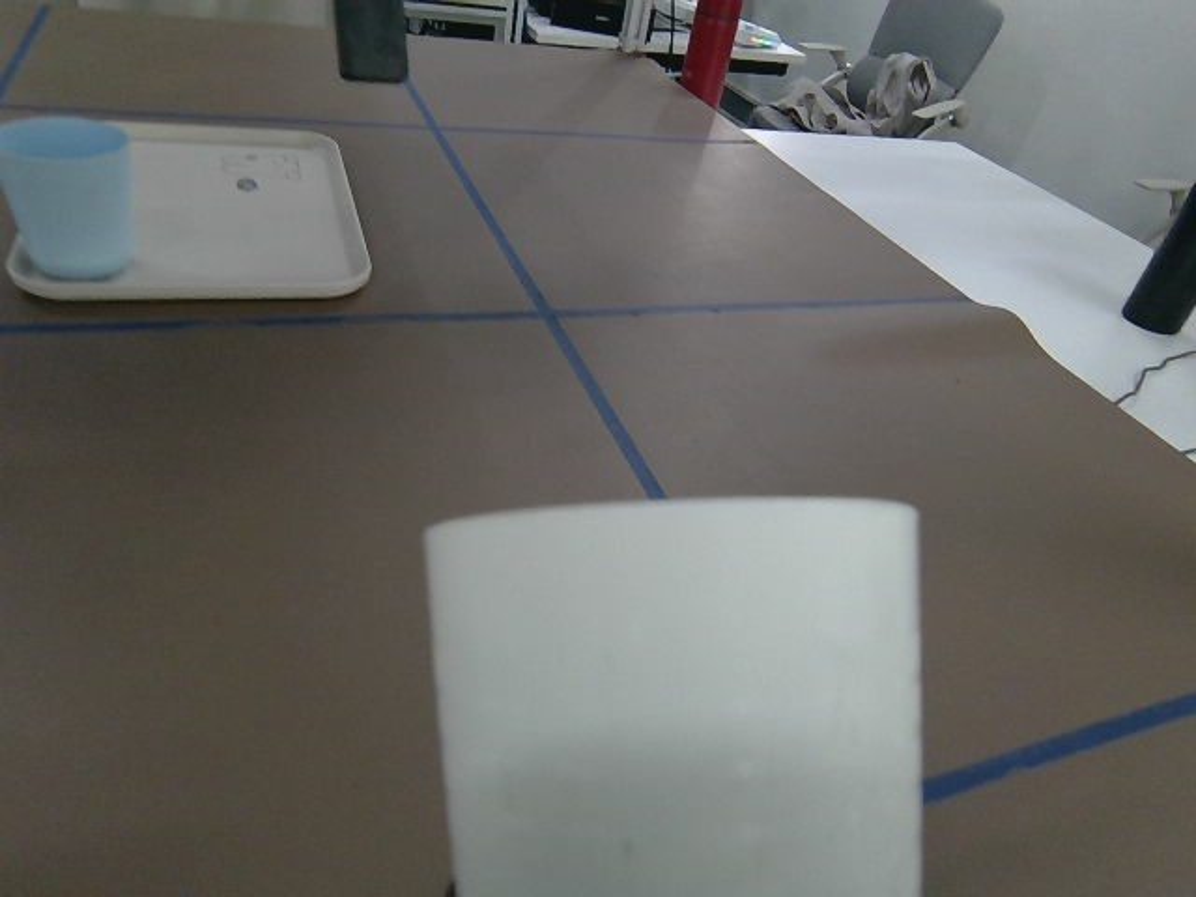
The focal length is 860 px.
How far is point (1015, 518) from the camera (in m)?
0.515
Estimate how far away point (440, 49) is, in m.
1.168
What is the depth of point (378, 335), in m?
0.564
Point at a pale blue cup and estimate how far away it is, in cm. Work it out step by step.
Location: (64, 167)
Edge pixels: (64, 119), (69, 280)
Size in pixels = √((69 - 64)² + (280 - 119)²) = 161 px
Real size ≈ 10.2 cm
Distance = focal length · real size / size in pixels = 860 · 10.2 / 161 = 54.5 cm
